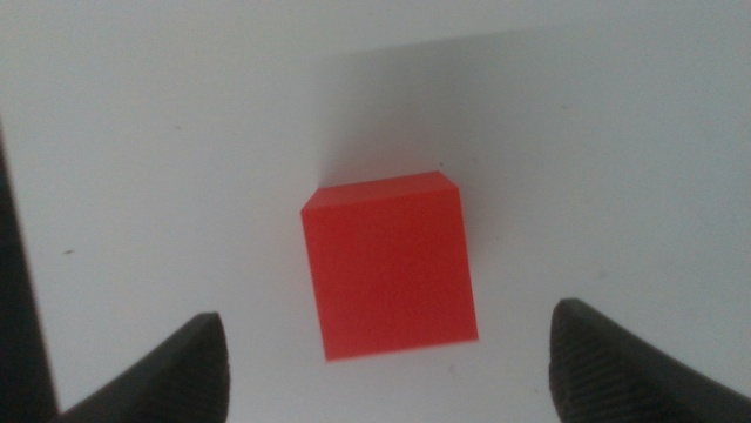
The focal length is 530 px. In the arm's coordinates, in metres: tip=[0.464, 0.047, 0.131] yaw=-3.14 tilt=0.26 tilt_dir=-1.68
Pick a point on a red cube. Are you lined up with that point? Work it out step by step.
Red cube: at (384, 225)
Where the gripper would land: (384, 298)
Error right in the picture ~ 0.001 m
Error up in the picture ~ 0.023 m
Picture right, in the arm's axes = (cos(yaw), sin(yaw)) = (cos(-3.14), sin(-3.14)) = (-1.000, -0.002)
Picture up, in the arm's axes = (-sin(yaw), cos(yaw)) = (0.002, -1.000)
Move = error right * picture right + error up * picture up = 0.001 * (-1.000, -0.002) + 0.023 * (0.002, -1.000) = (-0.001, -0.023) m
Goal = tip + move = (0.464, 0.047) + (-0.001, -0.023) = (0.463, 0.024) m
Distance to move = sqrt((-0.001)**2 + (-0.023)**2) = 0.023 m
Lined up (within 0.02 m)? 0.023 >= 0.02, so no
